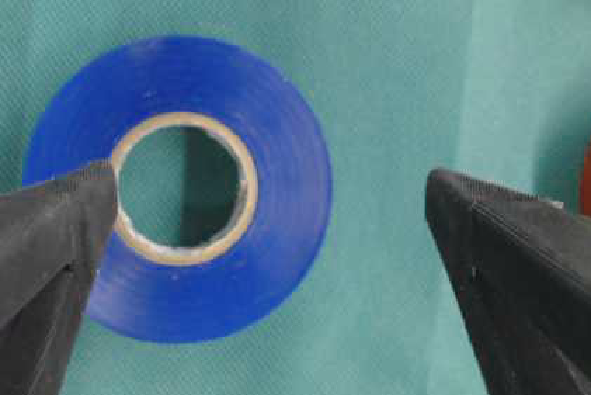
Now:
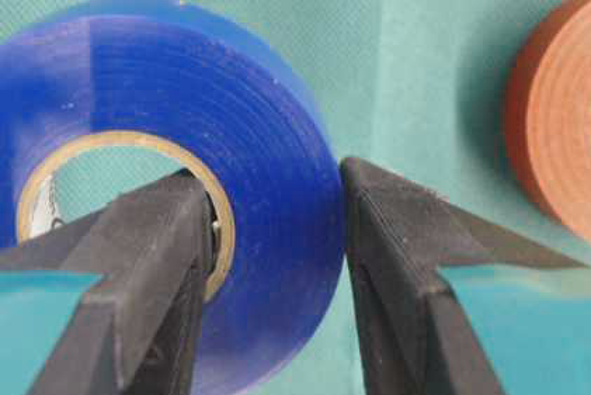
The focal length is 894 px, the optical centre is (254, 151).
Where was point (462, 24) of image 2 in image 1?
[542, 101]
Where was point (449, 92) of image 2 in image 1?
[528, 166]
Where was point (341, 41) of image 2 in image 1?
[424, 108]
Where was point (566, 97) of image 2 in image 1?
out of view
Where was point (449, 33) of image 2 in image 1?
[529, 108]
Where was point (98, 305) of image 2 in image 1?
on the gripper
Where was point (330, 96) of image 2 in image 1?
[411, 161]
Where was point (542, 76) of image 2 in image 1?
out of view
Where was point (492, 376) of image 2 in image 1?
on the gripper
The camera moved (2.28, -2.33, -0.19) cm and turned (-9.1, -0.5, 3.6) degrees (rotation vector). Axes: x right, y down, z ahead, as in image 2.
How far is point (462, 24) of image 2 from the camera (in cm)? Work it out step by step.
Match in image 1: (542, 101)
Lens distortion: small
Without the rotation = (542, 101) rotated by (9.1, 0.5, -3.6) degrees = (549, -63)
Parallax in x = 549 − 462 = 87 px
Pixels from centre = 549 − 254 = 295 px
Depth = (focal length × move right − pixels from centre × move ahead) ÷ parallax = (894 × 2.28 − 295 × (-0.19)) ÷ 87 = (2038.32 − (-56.05)) ÷ 87 = 2094.37 ÷ 87 = 24.1 cm
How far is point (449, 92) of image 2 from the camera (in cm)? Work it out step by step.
Match in image 1: (528, 166)
Lens distortion: small
Without the rotation = (528, 166) rotated by (9.1, 0.5, -3.6) degrees = (536, 5)
Parallax in x = 536 − 449 = 87 px
Pixels from centre = 536 − 254 = 282 px
Depth = (focal length × move right − pixels from centre × move ahead) ÷ parallax = (894 × 2.28 − 282 × (-0.19)) ÷ 87 = (2038.32 − (-53.58)) ÷ 87 = 2091.9 ÷ 87 = 24.0 cm
